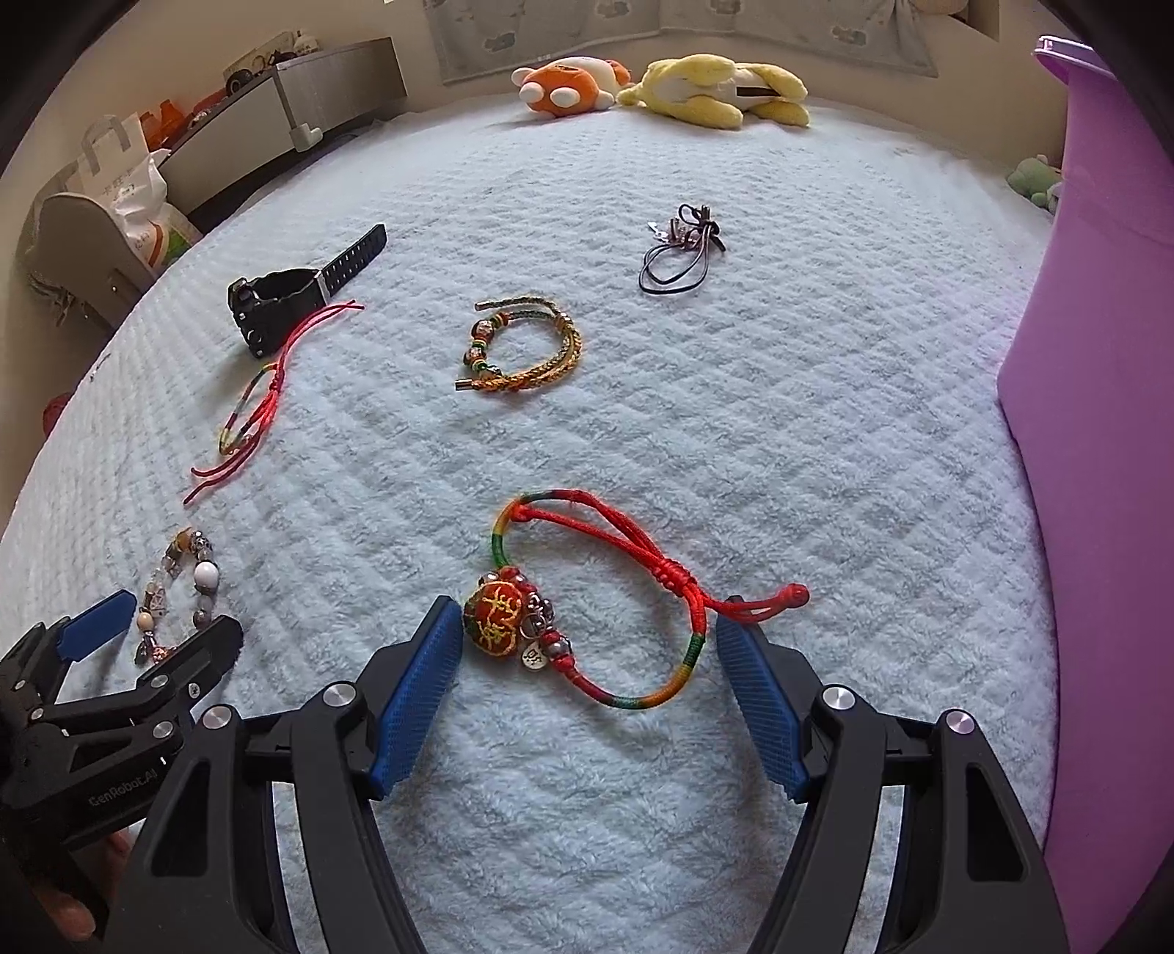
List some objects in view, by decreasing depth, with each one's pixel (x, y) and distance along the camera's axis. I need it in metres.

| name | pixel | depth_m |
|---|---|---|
| black wristwatch | [265, 310] | 0.194 |
| red string bracelet | [236, 449] | 0.169 |
| gold braided bracelet | [485, 376] | 0.165 |
| beaded bracelet | [506, 616] | 0.111 |

